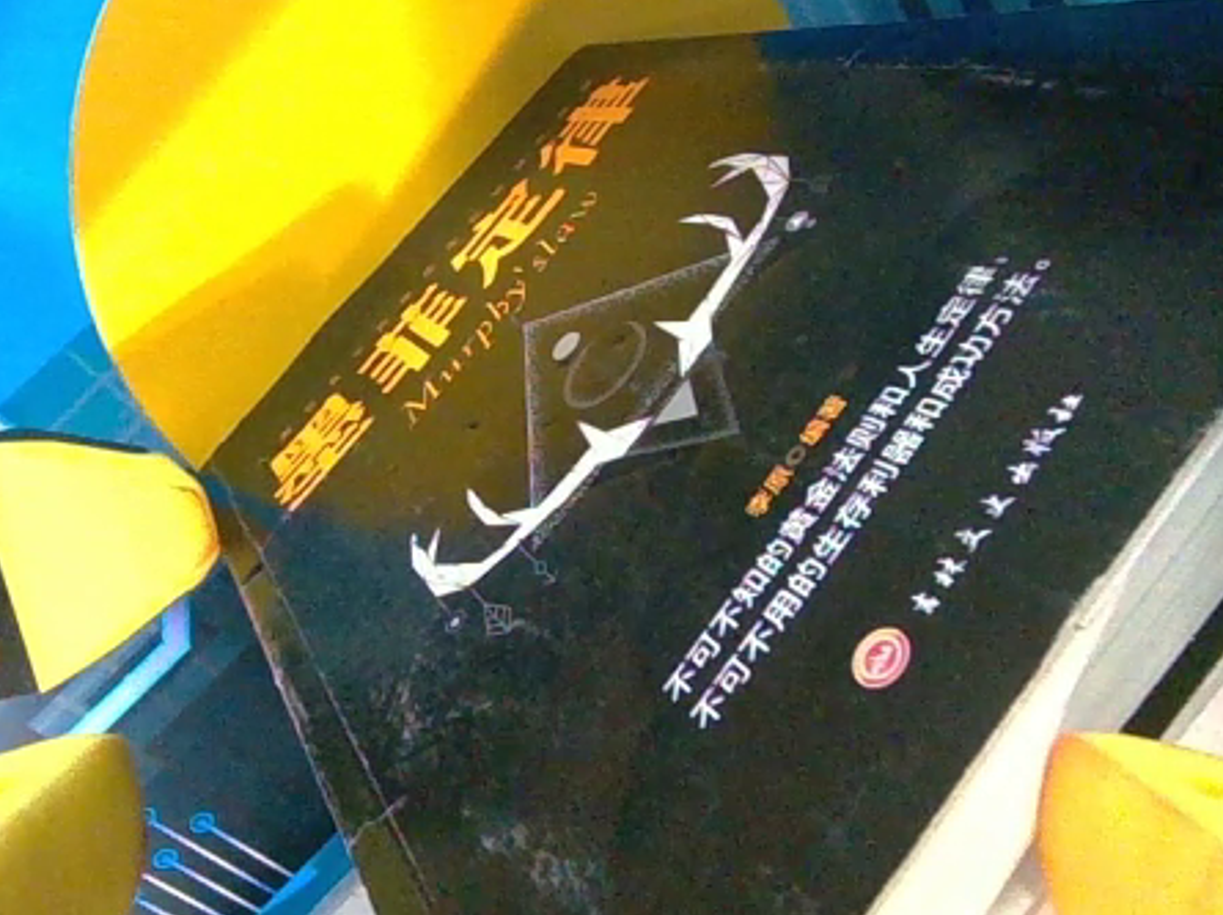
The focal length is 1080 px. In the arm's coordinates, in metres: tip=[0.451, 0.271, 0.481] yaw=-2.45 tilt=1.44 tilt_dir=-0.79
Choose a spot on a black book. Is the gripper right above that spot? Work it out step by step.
Black book: at (823, 416)
Spot straight below the gripper: (685, 875)
Offset right in the picture ≈ 0.027 m
Offset up in the picture ≈ 0.045 m
Picture right, in the arm's axes = (cos(yaw), sin(yaw)) = (cos(-2.45), sin(-2.45)) = (-0.770, -0.638)
Picture up, in the arm's axes = (-sin(yaw), cos(yaw)) = (0.638, -0.770)
Move = offset right × picture right + offset up × picture up = 0.027 × (-0.770, -0.638) + 0.045 × (0.638, -0.770) = (0.008, -0.052) m
New position = tip + move = (0.451, 0.271) + (0.008, -0.052) = (0.459, 0.219) m
Distance to move = √(0.008² + (-0.052)²) = 0.053 m
Lined up (within 0.02 m)? 0.053 ≥ 0.02, so no
